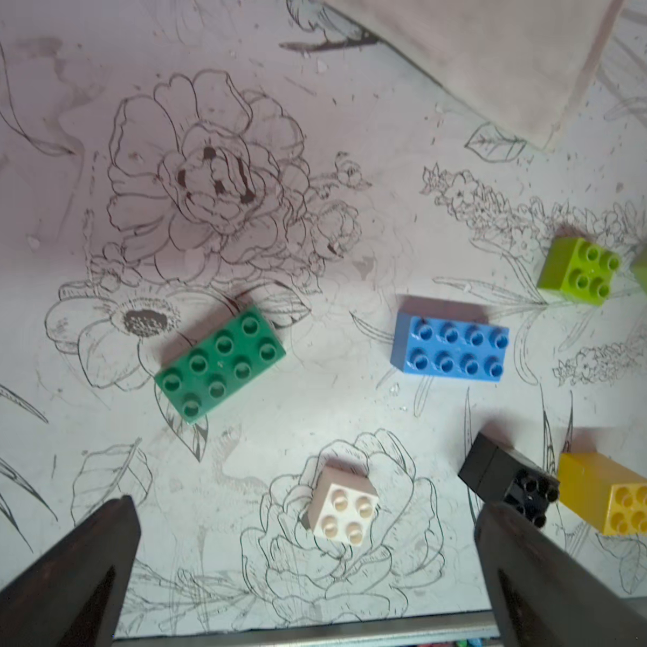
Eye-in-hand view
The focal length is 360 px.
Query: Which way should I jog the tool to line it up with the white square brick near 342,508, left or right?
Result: Right
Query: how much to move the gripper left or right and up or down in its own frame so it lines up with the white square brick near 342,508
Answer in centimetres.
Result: 1.9 cm to the right / 9.8 cm down
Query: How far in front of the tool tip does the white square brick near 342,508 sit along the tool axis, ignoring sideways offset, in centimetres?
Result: 7.8 cm
